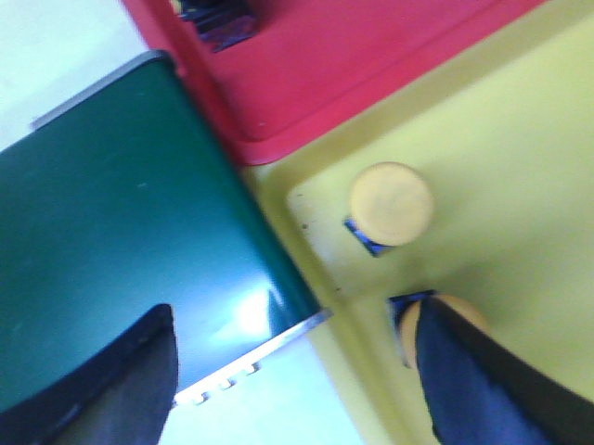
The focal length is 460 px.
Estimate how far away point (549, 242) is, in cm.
26.8
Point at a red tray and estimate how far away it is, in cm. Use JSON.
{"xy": [326, 65], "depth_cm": 29.7}
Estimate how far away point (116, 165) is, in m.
0.230
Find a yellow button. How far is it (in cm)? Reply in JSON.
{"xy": [391, 204], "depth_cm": 20.5}
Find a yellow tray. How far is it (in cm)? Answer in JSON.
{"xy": [501, 157], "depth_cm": 27.7}
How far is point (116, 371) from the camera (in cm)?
8.1
